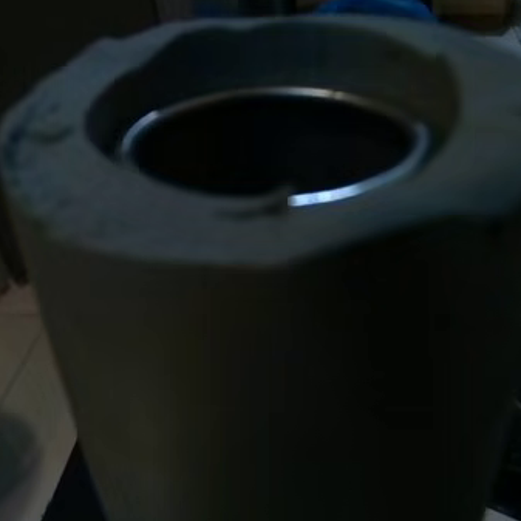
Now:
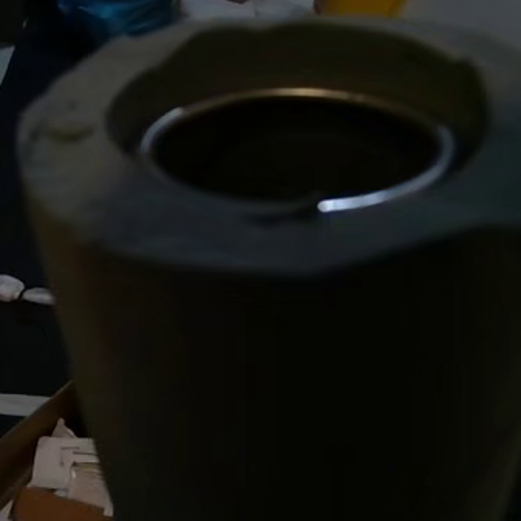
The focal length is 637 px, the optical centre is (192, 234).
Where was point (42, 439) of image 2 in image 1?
hidden
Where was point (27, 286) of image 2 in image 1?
hidden
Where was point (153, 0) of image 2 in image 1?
hidden
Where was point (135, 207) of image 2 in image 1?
on the gripper
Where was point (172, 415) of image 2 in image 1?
on the gripper
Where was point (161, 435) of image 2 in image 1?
on the gripper
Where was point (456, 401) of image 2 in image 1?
on the gripper
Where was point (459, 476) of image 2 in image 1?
on the gripper
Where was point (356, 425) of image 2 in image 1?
on the gripper
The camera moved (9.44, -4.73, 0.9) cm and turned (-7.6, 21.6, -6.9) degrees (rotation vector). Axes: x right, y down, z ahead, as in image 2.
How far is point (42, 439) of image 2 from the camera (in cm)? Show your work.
Same point in image 1: hidden, so can't triangulate
Estimated depth ≈ 66.1 cm
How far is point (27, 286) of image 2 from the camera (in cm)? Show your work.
Same point in image 1: hidden, so can't triangulate
Estimated depth ≈ 95.1 cm
